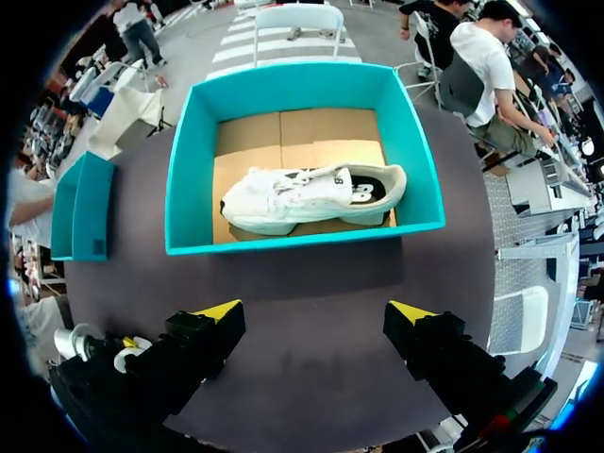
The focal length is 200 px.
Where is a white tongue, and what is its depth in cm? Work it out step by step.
Location: (332, 186)
Edges: (304, 186), (351, 186)
Size in the image = 351 - 304 = 47 px
Real size ≈ 6.4 cm
Depth = focal length × real size / size in the image = 200 × 6.4 / 47 = 27.2 cm
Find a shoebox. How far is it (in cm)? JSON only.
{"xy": [303, 115], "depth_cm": 37.1}
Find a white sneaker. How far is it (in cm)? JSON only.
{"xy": [269, 202], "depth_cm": 27.0}
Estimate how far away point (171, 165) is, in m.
0.22
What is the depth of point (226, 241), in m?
0.34
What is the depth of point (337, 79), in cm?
28.7
